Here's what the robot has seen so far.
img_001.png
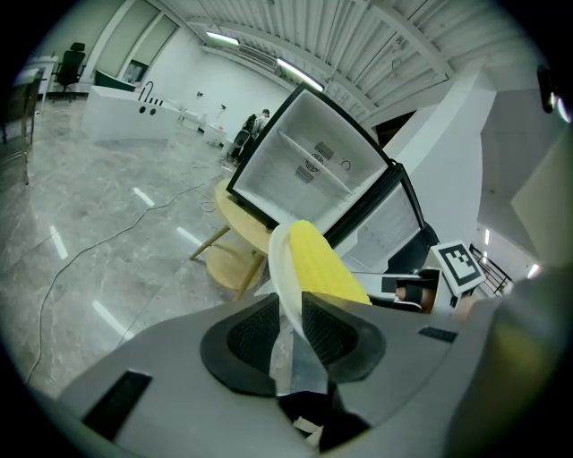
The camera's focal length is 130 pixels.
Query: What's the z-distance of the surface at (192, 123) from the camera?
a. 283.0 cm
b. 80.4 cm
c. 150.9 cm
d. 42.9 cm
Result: a.
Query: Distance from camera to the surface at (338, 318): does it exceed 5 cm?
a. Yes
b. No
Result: a.
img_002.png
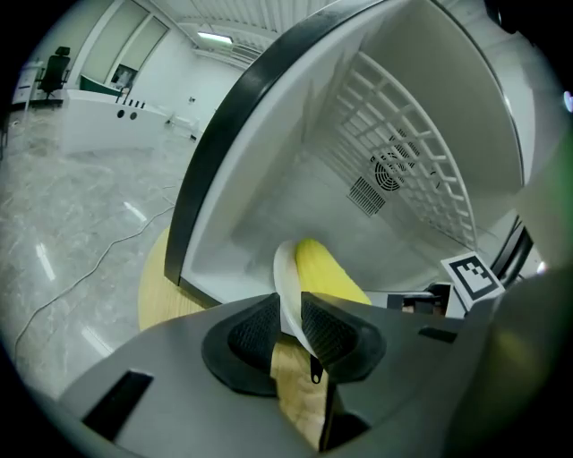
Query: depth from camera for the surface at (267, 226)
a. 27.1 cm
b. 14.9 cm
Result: a.
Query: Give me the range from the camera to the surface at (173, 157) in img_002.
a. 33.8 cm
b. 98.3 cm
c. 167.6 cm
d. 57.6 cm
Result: c.
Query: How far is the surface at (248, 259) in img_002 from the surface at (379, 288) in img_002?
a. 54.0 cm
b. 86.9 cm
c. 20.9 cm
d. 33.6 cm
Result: d.
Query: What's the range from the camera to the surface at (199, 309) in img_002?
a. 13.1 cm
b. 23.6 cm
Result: a.
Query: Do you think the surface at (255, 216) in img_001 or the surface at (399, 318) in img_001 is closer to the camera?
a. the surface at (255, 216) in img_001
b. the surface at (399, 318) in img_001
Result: b.
